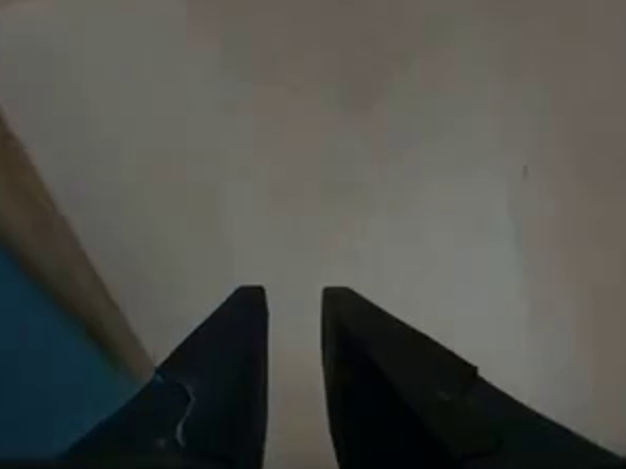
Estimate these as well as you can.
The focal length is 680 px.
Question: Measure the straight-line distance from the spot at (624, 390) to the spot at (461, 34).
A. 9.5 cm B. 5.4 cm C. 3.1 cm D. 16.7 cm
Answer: A

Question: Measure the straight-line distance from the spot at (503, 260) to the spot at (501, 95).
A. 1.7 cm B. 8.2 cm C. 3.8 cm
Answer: C

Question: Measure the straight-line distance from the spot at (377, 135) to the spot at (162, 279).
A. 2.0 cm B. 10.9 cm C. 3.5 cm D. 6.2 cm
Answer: D

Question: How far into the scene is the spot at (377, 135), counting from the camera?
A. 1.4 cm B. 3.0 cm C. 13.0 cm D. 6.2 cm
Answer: C

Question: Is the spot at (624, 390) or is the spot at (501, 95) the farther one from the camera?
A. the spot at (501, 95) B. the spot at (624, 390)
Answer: B

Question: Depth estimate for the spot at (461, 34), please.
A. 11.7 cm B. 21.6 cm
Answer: A

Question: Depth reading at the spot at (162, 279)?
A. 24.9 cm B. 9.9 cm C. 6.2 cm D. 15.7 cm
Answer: D

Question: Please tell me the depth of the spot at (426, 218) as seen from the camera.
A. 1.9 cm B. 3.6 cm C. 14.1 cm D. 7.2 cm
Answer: C

